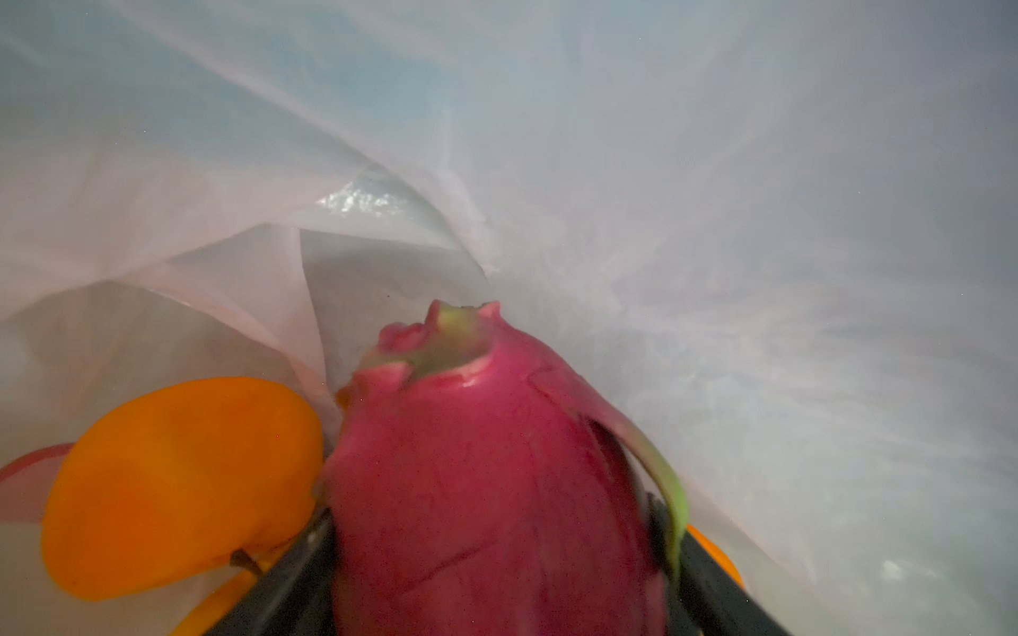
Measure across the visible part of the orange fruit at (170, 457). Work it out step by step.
Real span ≈ 5.7 cm
Opposite edges: (150, 393), (206, 570)
Apparent span = √((206 − 150)² + (570 − 393)²) = 186 px
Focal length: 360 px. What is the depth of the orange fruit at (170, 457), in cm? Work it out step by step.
Distance from the camera = focal length × real span ÷ apparent span = 360 × 5.7 ÷ 186 = 11.0 cm
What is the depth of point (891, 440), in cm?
21.9
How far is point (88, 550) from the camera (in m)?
0.102
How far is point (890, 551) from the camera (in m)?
0.204
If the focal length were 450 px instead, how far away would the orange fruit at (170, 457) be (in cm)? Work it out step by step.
Distance from the camera = focal length × real span ÷ apparent span = 450 × 5.7 ÷ 186 = 13.8 cm
